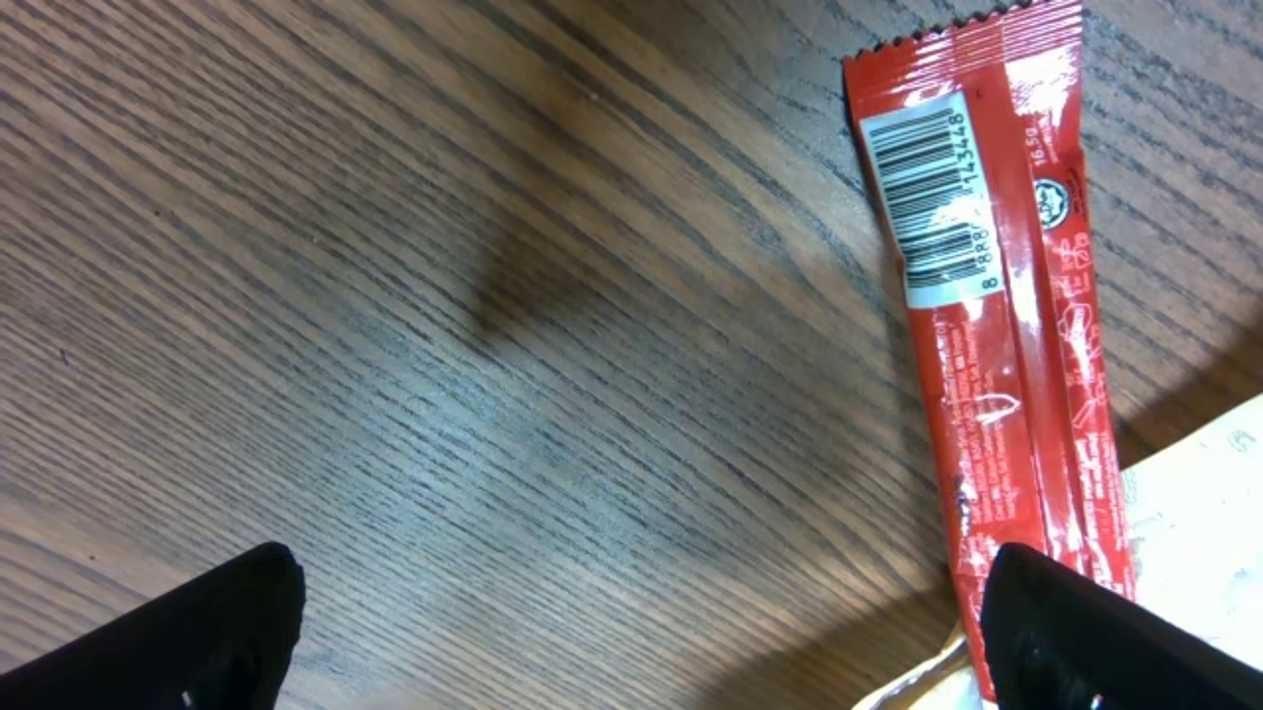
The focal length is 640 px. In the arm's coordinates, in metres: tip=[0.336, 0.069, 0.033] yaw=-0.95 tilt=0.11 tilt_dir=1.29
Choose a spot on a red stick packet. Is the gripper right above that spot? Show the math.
Red stick packet: at (967, 95)
Spot straight below the gripper: (643, 447)
Gap right in the image: about 0.050 m
Gap up in the image: about 0.069 m
Image right, in the arm's axes = (cos(yaw), sin(yaw)) = (cos(-0.95), sin(-0.95)) = (0.582, -0.813)
Image up, in the arm's axes = (-sin(yaw), cos(yaw)) = (0.813, 0.582)
Move = gap right * image right + gap up * image up = 0.050 * (0.582, -0.813) + 0.069 * (0.813, 0.582) = (0.085, 0.000) m
New position = tip + move = (0.336, 0.069) + (0.085, 0.000) = (0.421, 0.069) m
Length of the move = sqrt(0.085^2 + 0.000^2) = 0.085 m
Lined up (within 0.02 m)? 0.085 >= 0.02, so no
